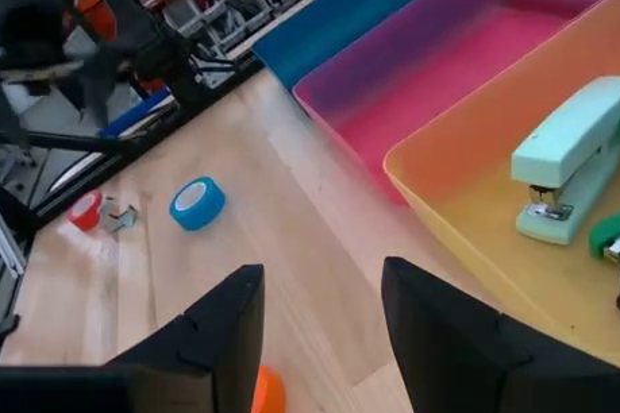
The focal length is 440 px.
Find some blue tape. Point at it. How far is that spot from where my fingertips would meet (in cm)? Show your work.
Where the fingertips would meet: pixel (322, 274), depth ≈ 10.9 cm
Blue tape: pixel (196, 204), depth ≈ 48.3 cm
Ahead = object depth - fingertip depth = 48.3 - 10.9 = 37.4 cm
Right of the fingertips ≈ -10.3 cm
Down from the fingertips ≈ -1.4 cm
Straight-line distance = sqrt(ahead^2 + right^2 + down^2) = sqrt(37.4^2 + (-10.3)^2 + (-1.4)^2) = 38.8 cm
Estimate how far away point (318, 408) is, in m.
0.28
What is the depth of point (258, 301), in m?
0.09
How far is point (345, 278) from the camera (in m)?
0.34
